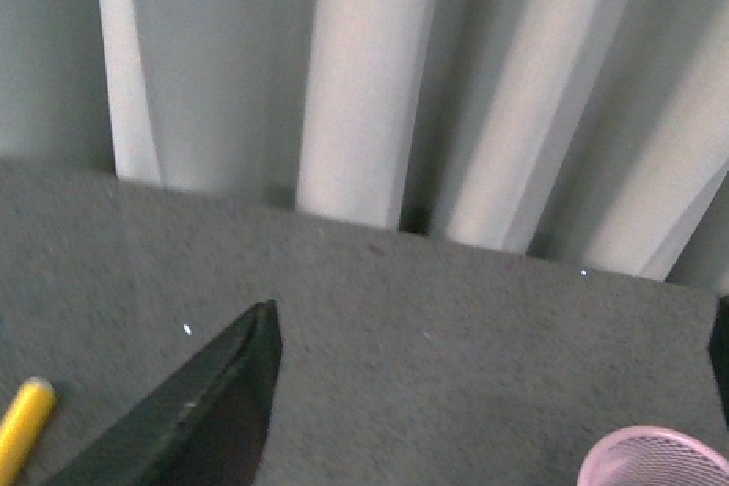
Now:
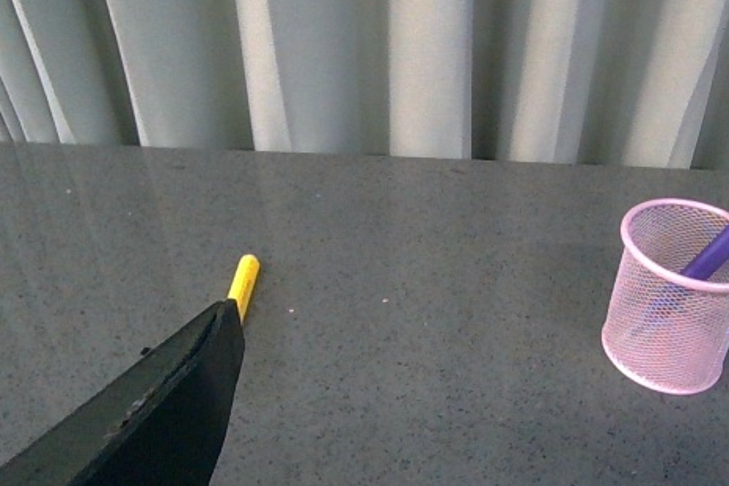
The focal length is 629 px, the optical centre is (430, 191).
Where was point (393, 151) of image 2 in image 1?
[298, 204]
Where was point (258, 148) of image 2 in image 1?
[118, 173]
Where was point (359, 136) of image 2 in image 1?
[257, 175]
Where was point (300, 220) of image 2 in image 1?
[141, 311]
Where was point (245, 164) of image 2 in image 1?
[91, 199]
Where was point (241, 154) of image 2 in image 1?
[90, 182]
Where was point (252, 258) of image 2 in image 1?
[41, 385]
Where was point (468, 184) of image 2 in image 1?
[386, 274]
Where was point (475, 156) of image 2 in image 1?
[403, 223]
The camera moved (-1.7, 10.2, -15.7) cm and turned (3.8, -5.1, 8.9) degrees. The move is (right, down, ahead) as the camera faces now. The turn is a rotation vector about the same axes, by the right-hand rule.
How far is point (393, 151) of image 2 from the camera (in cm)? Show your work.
In image 1: (298, 204)
Lens distortion: small
Corrected for the turn = (298, 204) rotated by (-3.8, 5.1, -8.9) degrees = (362, 261)
Parallax in y = 261 - 151 = 110 px
Pixels from centre = 261 - 191 = 70 px
Depth = (focal length * move down - pixels from centre * move ahead) / parallax = (629 * 10.2 - 70 * (-15.7)) / 110 = (6415.8 - (-1099)) / 110 = 7514.8 / 110 = 68.3 cm
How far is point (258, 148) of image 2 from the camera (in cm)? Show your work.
In image 1: (118, 173)
Lens distortion: small
Corrected for the turn = (118, 173) rotated by (-3.8, 5.1, -8.9) degrees = (188, 257)
Parallax in y = 257 - 148 = 109 px
Pixels from centre = 257 - 191 = 66 px
Depth = (focal length * move down - pixels from centre * move ahead) / parallax = (629 * 10.2 - 66 * (-15.7)) / 109 = (6415.8 - (-1036.2)) / 109 = 7452 / 109 = 68.4 cm
